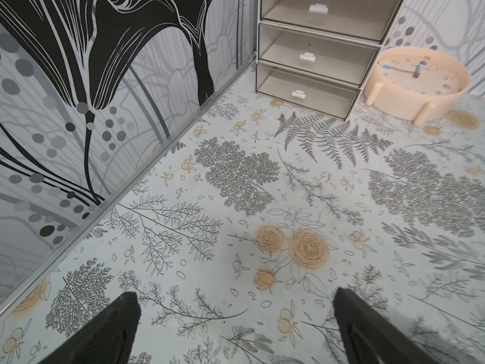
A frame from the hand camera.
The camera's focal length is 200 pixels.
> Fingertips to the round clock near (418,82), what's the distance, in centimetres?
Approx. 39.1cm
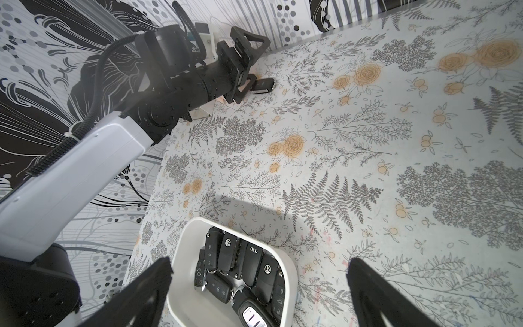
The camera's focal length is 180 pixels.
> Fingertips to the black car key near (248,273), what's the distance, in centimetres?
Approx. 26.0cm
